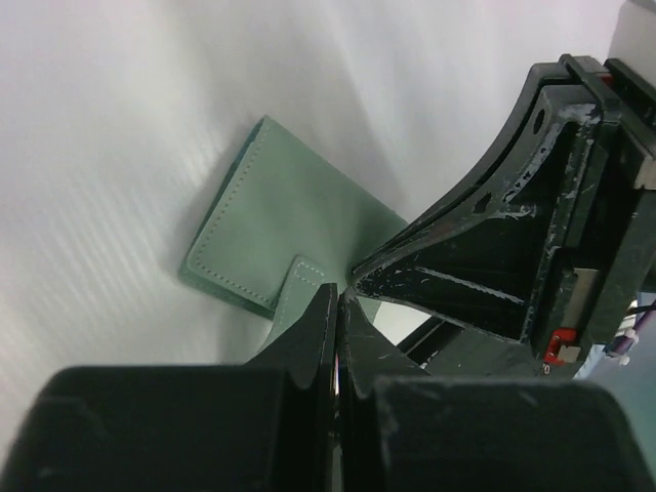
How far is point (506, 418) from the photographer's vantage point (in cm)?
3.1

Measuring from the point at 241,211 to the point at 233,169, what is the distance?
21 millimetres

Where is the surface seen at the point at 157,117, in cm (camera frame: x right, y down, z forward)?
(-7.3, -5.4, 16.5)

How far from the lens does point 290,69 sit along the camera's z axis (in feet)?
0.64

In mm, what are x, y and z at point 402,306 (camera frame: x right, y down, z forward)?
(41, 36, 240)

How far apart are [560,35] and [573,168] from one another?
275 millimetres

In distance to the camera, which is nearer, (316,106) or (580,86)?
(580,86)

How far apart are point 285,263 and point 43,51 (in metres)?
0.12

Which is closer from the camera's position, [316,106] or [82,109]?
[82,109]

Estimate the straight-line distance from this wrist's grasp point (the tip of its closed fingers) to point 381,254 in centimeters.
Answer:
4.5

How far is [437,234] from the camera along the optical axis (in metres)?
0.16

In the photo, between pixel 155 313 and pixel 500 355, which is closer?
pixel 155 313

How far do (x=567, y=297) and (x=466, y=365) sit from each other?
0.474 ft

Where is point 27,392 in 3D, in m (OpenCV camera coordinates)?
(-0.112, 0.053, 0.144)

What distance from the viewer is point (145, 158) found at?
0.16 m

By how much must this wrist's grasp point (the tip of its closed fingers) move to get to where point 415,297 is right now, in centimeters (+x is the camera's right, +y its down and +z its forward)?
(3.7, 0.4, 3.6)

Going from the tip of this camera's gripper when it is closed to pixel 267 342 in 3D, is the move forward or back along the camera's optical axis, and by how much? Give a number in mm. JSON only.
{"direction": "forward", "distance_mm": 37}

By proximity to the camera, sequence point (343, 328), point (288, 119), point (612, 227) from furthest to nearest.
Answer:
point (288, 119) > point (612, 227) > point (343, 328)

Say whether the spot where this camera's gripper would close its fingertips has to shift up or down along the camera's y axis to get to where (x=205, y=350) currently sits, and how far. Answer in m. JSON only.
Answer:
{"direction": "down", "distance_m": 0.027}

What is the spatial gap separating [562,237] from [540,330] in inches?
1.60

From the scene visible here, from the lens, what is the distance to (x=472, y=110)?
0.27 m

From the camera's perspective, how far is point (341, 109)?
213mm

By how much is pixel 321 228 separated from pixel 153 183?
0.08 m

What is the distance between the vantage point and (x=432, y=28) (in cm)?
24.6

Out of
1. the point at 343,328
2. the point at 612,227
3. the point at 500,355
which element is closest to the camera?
the point at 343,328

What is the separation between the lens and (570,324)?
5.69 inches

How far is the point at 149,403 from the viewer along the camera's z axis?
0.106 ft
